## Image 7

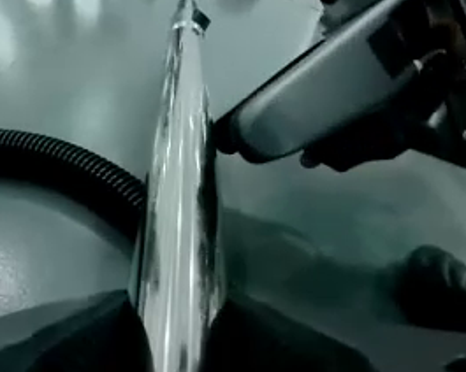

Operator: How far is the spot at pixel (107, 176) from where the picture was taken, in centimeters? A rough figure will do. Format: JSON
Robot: {"answer_cm": 16}
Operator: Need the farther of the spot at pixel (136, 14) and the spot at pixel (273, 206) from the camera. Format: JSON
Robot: {"answer": "spot at pixel (136, 14)"}
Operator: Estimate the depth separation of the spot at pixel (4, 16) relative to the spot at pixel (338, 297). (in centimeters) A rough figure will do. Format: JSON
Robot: {"answer_cm": 12}
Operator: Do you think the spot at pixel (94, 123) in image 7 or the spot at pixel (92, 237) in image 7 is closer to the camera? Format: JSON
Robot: {"answer": "spot at pixel (92, 237) in image 7"}
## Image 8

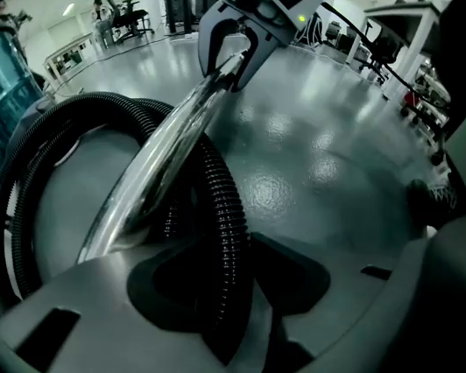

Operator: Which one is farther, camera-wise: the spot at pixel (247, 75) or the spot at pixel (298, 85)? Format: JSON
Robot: {"answer": "spot at pixel (298, 85)"}
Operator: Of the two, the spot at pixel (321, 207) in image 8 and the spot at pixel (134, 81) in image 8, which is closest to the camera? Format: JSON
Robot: {"answer": "spot at pixel (321, 207) in image 8"}
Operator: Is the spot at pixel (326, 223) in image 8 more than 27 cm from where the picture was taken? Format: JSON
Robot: {"answer": false}
